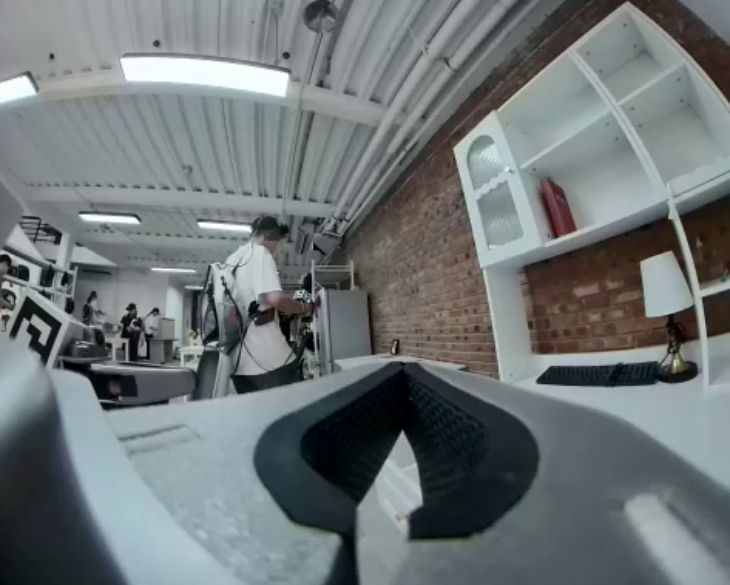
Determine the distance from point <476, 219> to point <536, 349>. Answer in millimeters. 714mm
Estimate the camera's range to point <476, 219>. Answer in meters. 0.909m
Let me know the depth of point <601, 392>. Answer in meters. 0.493m
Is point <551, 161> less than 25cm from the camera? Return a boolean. False
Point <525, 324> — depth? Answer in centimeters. 94.0cm
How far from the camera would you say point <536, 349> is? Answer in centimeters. 96.7cm
